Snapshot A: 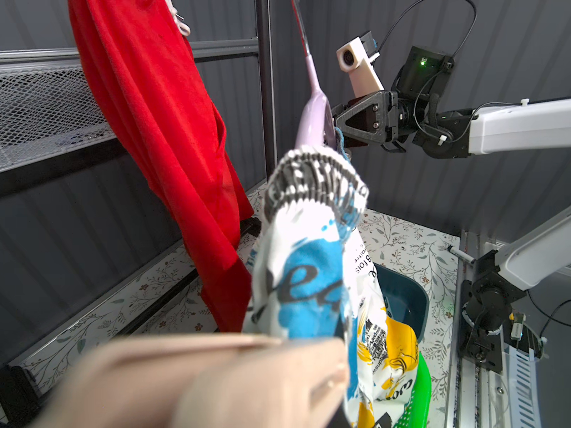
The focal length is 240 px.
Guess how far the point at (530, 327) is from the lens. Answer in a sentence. Measured from the camera, the point at (530, 327) is 499 mm away.
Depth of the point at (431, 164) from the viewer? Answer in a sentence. In camera coordinates, the point at (431, 164) has a depth of 699 mm.
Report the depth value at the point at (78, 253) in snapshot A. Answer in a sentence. Along the camera's viewing axis, the point at (78, 253) in snapshot A is 541 mm out.
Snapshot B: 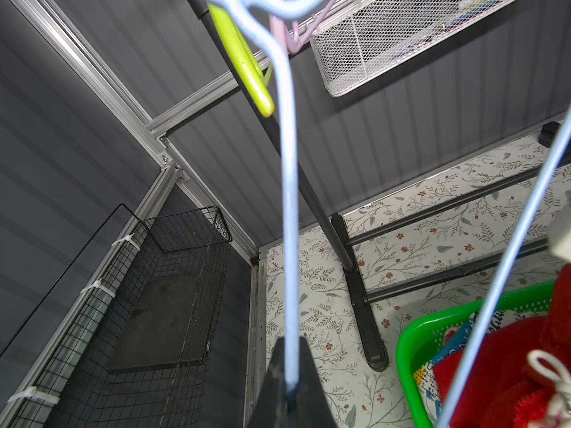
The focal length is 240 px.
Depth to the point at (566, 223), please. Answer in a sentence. From the lens, the point at (566, 223) is about 131 mm away.
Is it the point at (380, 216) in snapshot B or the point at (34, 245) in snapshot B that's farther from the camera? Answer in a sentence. Of the two, the point at (380, 216) in snapshot B and the point at (34, 245) in snapshot B, the farther is the point at (380, 216) in snapshot B.
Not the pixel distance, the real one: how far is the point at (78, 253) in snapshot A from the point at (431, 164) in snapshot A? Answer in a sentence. The direct distance between the point at (78, 253) in snapshot A and the point at (431, 164) in snapshot A works out to 928 mm.
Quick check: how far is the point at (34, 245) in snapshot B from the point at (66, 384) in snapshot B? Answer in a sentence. The direct distance between the point at (34, 245) in snapshot B and the point at (66, 384) in snapshot B works out to 169 mm.
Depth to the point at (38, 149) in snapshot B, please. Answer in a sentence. The point at (38, 149) in snapshot B lies at roughly 370 mm from the camera.
